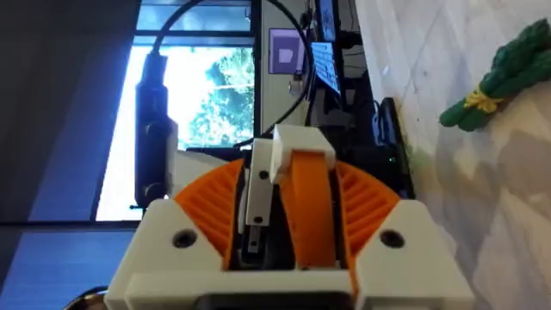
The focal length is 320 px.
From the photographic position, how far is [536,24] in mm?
195

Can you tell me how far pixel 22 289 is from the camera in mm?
1896

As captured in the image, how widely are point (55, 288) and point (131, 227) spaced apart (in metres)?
0.54

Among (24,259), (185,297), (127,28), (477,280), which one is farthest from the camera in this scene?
(127,28)

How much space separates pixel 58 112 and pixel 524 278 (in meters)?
2.67

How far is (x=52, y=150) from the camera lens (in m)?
2.14

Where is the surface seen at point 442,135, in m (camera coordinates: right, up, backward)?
(0.168, 0.015, -0.324)

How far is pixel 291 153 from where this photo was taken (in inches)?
5.82

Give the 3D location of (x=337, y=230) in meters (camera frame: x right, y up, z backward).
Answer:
(0.023, -0.032, -0.125)

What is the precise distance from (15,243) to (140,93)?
7.717 ft

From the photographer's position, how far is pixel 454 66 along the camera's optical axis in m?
0.30

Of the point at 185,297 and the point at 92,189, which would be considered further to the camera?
the point at 92,189

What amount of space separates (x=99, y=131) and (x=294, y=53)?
1470 mm

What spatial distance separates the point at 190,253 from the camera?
10.3 centimetres

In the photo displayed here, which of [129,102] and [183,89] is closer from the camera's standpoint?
[129,102]

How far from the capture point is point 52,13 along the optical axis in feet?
8.15

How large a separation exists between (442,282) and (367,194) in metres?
0.04

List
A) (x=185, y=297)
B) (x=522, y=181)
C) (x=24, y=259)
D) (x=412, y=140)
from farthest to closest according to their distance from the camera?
(x=24, y=259), (x=412, y=140), (x=522, y=181), (x=185, y=297)

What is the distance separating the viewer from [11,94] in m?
2.23

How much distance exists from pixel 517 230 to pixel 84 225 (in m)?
2.33

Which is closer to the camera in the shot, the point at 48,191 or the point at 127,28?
the point at 48,191

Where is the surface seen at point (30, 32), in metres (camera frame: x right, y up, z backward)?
(-1.909, 0.910, -2.414)

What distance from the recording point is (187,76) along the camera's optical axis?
2698 millimetres
